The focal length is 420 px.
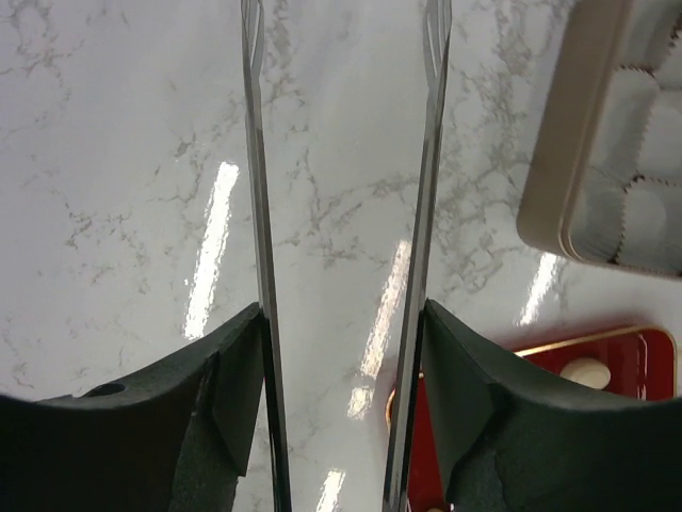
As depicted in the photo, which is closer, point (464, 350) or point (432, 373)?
point (464, 350)

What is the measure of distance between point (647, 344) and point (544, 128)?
7.86 inches

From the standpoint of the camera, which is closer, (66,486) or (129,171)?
(66,486)

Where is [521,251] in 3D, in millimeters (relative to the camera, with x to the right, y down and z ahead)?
(134, -5, 319)

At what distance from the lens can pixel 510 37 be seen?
286mm

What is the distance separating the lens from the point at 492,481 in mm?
75

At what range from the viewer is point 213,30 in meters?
0.264

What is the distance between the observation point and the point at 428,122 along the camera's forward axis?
0.291 meters

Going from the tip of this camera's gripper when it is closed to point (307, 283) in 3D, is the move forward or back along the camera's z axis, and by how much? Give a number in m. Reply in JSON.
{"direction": "forward", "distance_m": 0.155}

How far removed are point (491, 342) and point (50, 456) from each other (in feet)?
0.295

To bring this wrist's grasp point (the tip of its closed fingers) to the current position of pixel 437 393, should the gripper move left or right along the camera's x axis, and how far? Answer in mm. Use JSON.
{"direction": "right", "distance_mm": 27}

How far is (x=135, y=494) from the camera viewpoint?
61 mm

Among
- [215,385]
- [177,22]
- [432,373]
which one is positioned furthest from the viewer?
[177,22]

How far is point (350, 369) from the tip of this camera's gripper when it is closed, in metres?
0.186

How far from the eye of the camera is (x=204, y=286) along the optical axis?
0.971ft

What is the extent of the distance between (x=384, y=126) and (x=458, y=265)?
0.380 ft

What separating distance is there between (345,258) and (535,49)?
0.650 ft

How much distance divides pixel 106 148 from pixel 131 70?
52 mm

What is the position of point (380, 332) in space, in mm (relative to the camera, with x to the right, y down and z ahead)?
(26, 57, 319)

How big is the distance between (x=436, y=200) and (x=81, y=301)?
0.854 feet

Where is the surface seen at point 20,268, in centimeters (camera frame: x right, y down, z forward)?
(-22.0, 0.7, 27.9)

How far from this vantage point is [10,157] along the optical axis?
264 mm

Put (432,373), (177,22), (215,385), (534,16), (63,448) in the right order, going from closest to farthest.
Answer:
(63,448) < (215,385) < (432,373) < (177,22) < (534,16)

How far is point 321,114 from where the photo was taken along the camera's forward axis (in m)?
0.282

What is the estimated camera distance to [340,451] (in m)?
0.336

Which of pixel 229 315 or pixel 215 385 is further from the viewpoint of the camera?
pixel 229 315

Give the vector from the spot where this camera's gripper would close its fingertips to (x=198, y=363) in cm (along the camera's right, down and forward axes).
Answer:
(-3.0, 0.4, -6.0)
